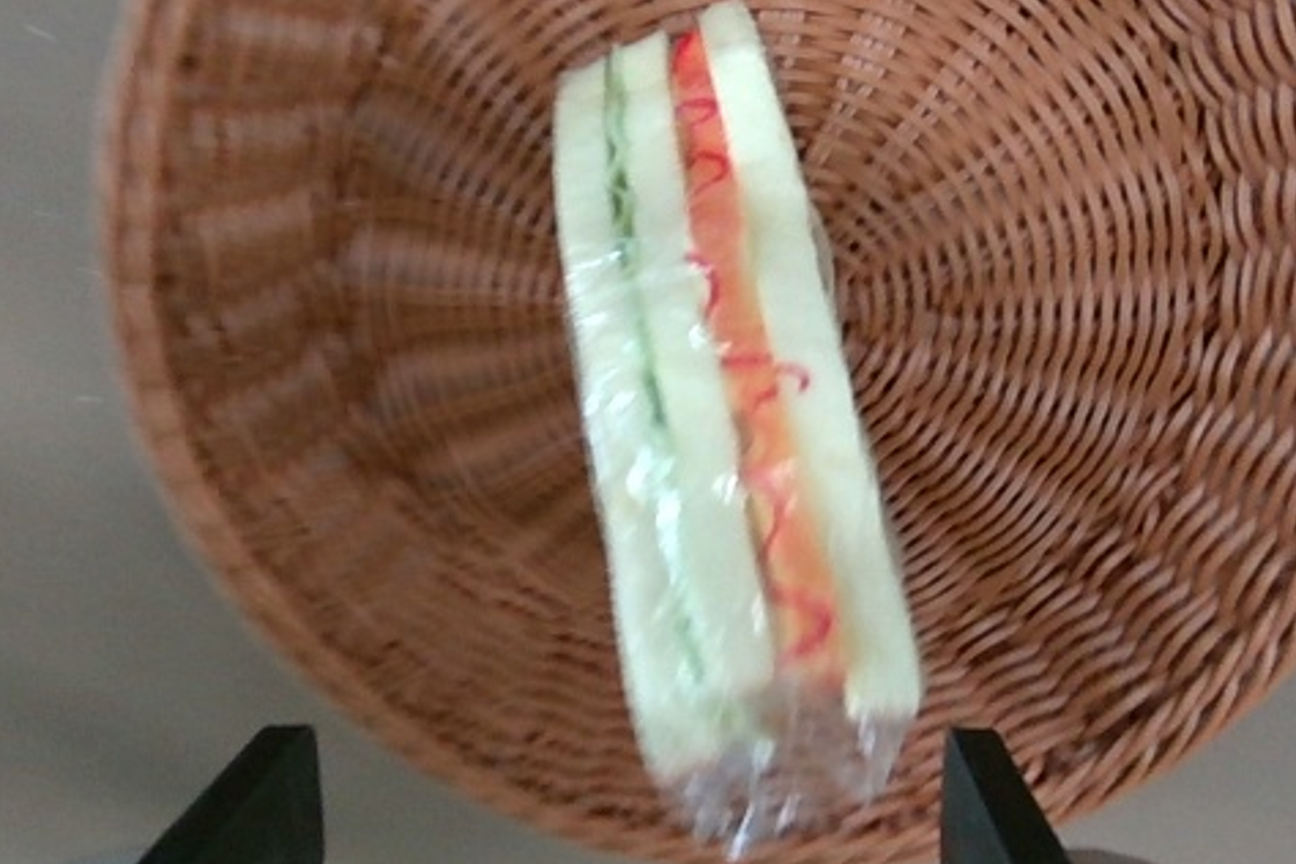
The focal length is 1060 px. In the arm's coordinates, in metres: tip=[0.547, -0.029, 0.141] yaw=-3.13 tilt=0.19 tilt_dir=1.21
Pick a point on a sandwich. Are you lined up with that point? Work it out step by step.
Sandwich: pixel (725, 419)
Going straight down, the gripper lands at: (654, 671)
Offset right in the picture ≈ 0.011 m
Offset up in the picture ≈ 0.038 m
Picture right, in the arm's axes = (cos(yaw), sin(yaw)) = (cos(-3.13), sin(-3.13)) = (-1.000, -0.012)
Picture up, in the arm's axes = (-sin(yaw), cos(yaw)) = (0.012, -1.000)
Move = offset right × picture right + offset up × picture up = 0.011 × (-1.000, -0.012) + 0.038 × (0.012, -1.000) = (-0.011, -0.038) m
Goal = tip + move = (0.547, -0.029) + (-0.011, -0.038) = (0.536, -0.067) m
Length of the move = √((-0.011)² + (-0.038)²) = 0.040 m
Lined up (within 0.02 m)? 0.040 ≥ 0.02, so no
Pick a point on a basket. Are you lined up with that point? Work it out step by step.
Basket: pixel (1149, 228)
Going straight down, the gripper lands at: (654, 671)
Offset right in the picture ≈ 0.113 m
Offset up in the picture ≈ 0.057 m
Picture right, in the arm's axes = (cos(yaw), sin(yaw)) = (cos(-3.13), sin(-3.13)) = (-1.000, -0.012)
Picture up, in the arm's axes = (-sin(yaw), cos(yaw)) = (0.012, -1.000)
Move = offset right × picture right + offset up × picture up = 0.113 × (-1.000, -0.012) + 0.057 × (0.012, -1.000) = (-0.112, -0.058) m
Goal = tip + move = (0.547, -0.029) + (-0.112, -0.058) = (0.435, -0.087) m
Length of the move = √((-0.112)² + (-0.058)²) = 0.126 m
Lined up (within 0.02 m)? 0.126 ≥ 0.02, so no
